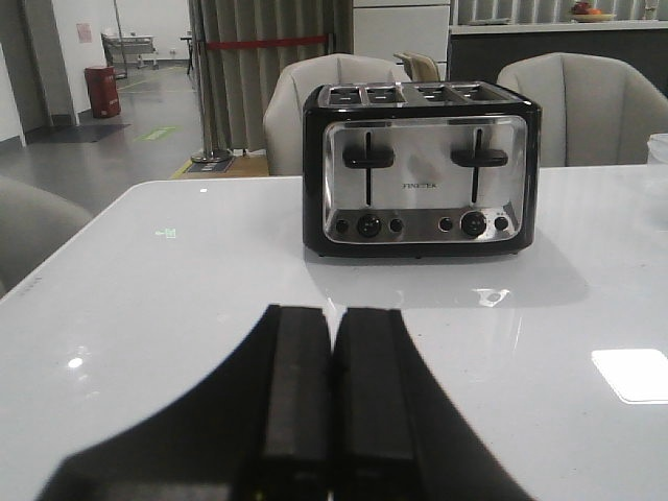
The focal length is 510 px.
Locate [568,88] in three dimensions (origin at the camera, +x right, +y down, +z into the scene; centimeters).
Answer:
(62.9, -37.5, 139.1)

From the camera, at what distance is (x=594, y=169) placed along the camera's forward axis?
915 mm

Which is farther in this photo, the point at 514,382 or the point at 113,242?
the point at 113,242

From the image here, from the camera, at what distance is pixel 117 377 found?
1.362 ft

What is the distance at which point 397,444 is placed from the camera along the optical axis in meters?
0.070

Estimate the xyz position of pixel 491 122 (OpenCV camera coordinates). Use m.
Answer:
(0.162, -0.109, 0.533)

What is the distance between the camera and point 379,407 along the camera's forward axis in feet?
0.258

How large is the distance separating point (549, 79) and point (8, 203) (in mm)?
1277

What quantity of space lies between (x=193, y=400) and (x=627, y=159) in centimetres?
149.7

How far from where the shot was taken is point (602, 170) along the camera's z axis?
0.907m

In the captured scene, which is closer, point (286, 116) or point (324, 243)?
point (324, 243)

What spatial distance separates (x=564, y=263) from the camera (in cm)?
58.0

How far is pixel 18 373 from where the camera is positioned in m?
0.423

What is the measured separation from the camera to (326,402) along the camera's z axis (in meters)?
0.083

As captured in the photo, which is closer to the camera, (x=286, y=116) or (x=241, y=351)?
(x=241, y=351)

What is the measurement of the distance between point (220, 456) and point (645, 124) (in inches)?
59.80

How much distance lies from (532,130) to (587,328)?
0.206 meters

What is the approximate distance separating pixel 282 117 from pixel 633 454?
119.4 cm

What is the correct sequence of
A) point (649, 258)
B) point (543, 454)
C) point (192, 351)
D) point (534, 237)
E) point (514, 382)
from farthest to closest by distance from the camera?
point (534, 237) → point (649, 258) → point (192, 351) → point (514, 382) → point (543, 454)

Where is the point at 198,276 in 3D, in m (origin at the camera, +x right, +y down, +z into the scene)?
(-0.153, 0.055, 0.576)

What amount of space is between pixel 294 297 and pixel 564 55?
1.225 meters

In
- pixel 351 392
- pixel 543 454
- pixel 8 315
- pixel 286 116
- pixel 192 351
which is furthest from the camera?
pixel 286 116

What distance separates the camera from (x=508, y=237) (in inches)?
22.45
